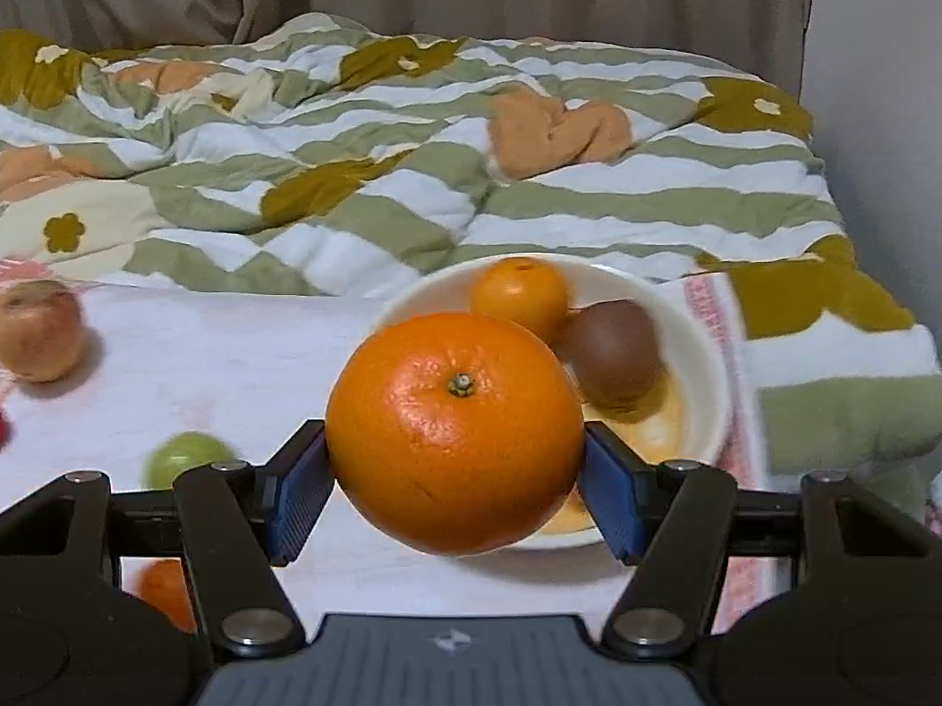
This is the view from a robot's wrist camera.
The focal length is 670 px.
The width across the large orange near (453, 417) works out to 0.05 m.
